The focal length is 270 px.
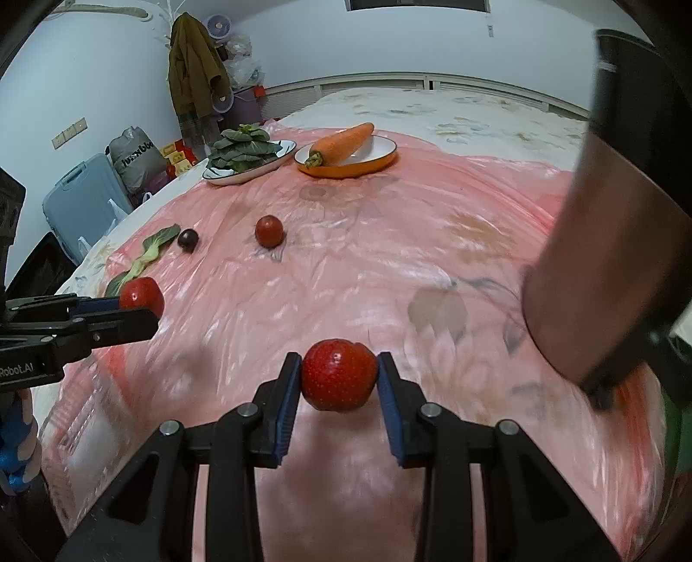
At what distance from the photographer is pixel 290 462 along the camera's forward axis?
4.91 inches

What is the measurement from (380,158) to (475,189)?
0.146 m

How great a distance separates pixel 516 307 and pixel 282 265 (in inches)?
8.37

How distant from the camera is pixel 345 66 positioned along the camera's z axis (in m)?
1.377

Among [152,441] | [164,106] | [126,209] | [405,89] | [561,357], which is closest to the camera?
[152,441]

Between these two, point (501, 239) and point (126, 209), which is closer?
point (501, 239)

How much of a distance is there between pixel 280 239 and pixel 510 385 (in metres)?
0.246

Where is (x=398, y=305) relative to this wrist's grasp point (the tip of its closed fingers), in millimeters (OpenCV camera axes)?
(43, -25, 62)

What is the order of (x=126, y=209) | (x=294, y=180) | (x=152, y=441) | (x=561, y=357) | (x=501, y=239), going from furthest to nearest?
1. (x=126, y=209)
2. (x=294, y=180)
3. (x=501, y=239)
4. (x=561, y=357)
5. (x=152, y=441)

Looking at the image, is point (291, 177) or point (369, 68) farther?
point (369, 68)

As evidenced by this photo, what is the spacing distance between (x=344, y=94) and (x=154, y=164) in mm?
1124

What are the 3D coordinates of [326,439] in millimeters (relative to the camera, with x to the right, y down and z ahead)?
(-7, 84, 133)

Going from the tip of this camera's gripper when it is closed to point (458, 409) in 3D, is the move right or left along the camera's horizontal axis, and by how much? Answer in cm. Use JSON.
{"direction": "right", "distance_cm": 7.0}

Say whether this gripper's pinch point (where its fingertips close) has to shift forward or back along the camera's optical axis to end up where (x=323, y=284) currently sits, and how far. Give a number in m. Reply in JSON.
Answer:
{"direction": "forward", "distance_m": 0.088}

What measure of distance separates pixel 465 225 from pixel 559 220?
108 mm

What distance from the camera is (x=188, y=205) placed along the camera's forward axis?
373 millimetres

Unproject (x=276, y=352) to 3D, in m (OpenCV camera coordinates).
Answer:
(-0.044, 0.044, 0.180)

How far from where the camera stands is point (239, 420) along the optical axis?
0.072 meters

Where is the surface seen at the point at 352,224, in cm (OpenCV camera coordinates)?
(1.4, -6.8, 26.9)

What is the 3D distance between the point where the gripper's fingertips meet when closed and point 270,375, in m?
0.064

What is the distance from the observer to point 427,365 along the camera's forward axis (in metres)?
0.157

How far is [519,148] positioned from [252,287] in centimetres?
56.1

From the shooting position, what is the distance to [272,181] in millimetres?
374

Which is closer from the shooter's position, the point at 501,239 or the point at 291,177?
the point at 501,239

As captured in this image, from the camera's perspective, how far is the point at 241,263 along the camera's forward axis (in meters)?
0.255

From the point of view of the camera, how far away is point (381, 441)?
0.129 meters

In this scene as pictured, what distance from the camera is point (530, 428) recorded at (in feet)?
0.381
